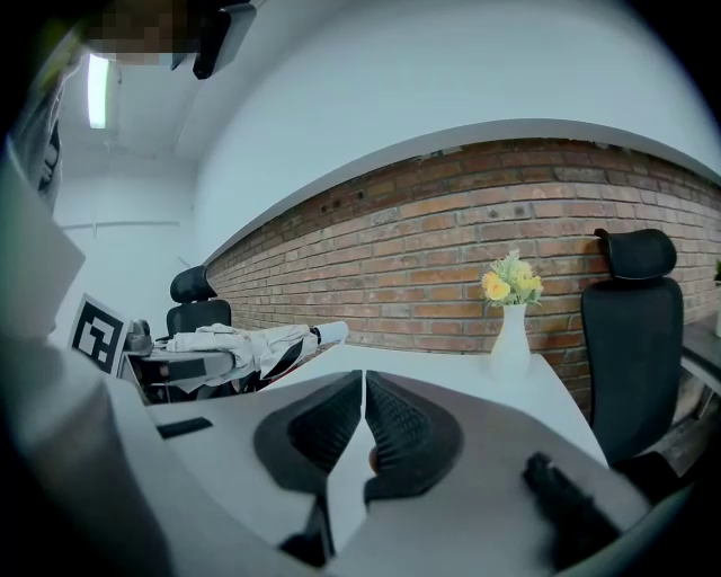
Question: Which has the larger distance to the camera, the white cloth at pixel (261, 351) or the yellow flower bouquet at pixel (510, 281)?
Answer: The yellow flower bouquet

